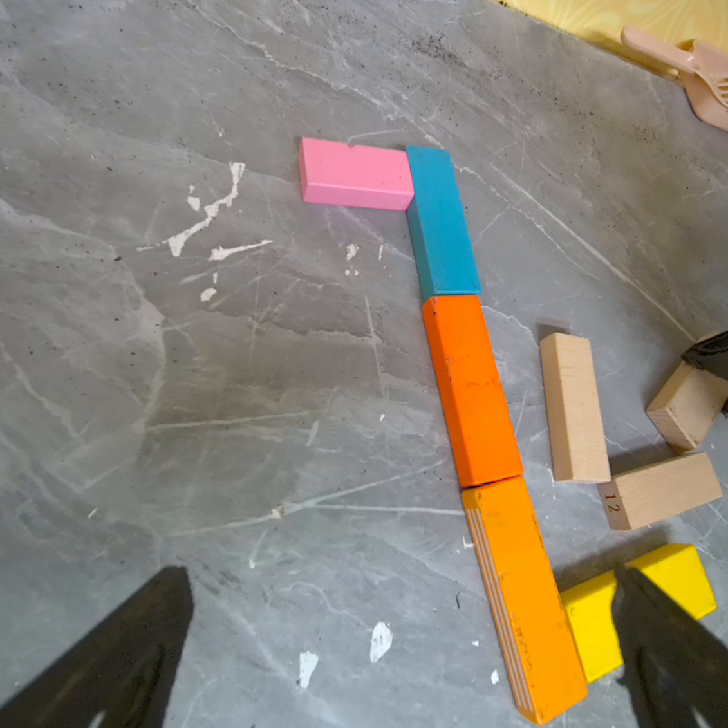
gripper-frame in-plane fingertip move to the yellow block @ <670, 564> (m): right: 0.139 / down: 0.101
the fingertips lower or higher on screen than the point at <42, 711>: higher
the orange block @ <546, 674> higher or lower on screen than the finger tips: lower
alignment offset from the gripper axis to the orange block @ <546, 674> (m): right: 0.063 / down: 0.105
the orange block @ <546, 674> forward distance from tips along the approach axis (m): 0.040
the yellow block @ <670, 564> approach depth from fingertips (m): 0.085
